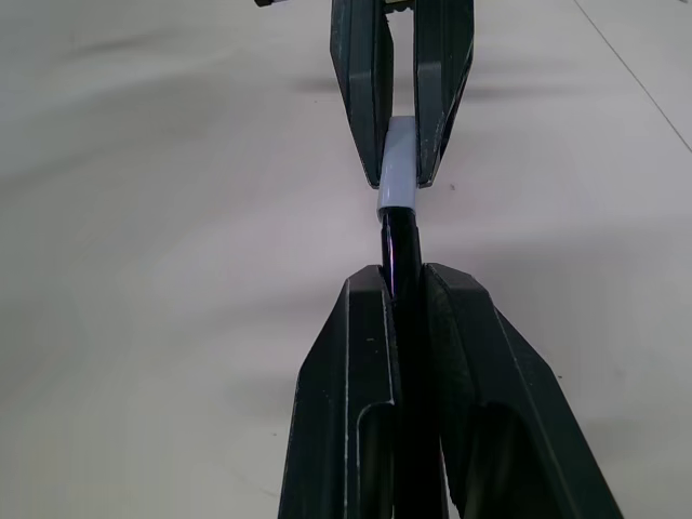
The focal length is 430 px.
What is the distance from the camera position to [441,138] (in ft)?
0.348

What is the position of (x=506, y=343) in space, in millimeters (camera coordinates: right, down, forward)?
(25, 13, 65)

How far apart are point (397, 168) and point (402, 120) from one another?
0.018 meters

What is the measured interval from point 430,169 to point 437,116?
0.51 inches

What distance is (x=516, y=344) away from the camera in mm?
65

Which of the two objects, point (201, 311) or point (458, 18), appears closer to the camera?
point (458, 18)

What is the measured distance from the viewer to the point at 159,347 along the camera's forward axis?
16.6 cm

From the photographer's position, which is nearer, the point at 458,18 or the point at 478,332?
the point at 478,332

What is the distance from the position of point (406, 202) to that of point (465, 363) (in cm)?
4.6

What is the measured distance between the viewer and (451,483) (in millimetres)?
64

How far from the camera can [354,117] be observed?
10.9cm

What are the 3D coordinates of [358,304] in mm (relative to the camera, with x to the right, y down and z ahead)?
(3, 8, 75)

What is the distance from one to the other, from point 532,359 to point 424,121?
0.213 feet

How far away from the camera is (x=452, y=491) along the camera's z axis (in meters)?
0.063

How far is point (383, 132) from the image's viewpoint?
0.361 feet

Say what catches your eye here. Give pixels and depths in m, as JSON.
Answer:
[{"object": "marker", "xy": [399, 242], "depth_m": 0.094}]

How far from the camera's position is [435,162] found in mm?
107

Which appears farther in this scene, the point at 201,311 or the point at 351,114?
the point at 201,311
